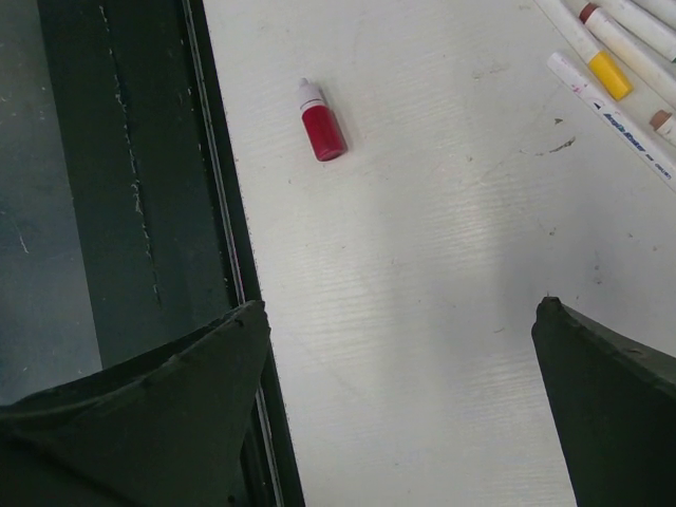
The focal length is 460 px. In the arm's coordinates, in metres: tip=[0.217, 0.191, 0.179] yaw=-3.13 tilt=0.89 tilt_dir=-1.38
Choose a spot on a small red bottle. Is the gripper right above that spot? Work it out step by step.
Small red bottle: at (323, 132)
Spot straight below the gripper: (456, 279)
Offset right in the picture: about -0.088 m
Offset up in the picture: about 0.101 m
Picture right, in the arm's axes = (cos(yaw), sin(yaw)) = (cos(-3.13), sin(-3.13)) = (-1.000, -0.012)
Picture up, in the arm's axes = (-sin(yaw), cos(yaw)) = (0.012, -1.000)
Move = offset right * picture right + offset up * picture up = -0.088 * (-1.000, -0.012) + 0.101 * (0.012, -1.000) = (0.089, -0.100) m
Goal = tip + move = (0.217, 0.191) + (0.089, -0.100) = (0.306, 0.091) m
Distance to move = sqrt(0.089^2 + (-0.100)^2) = 0.134 m
Lined up (within 0.02 m)? 0.134 >= 0.02, so no
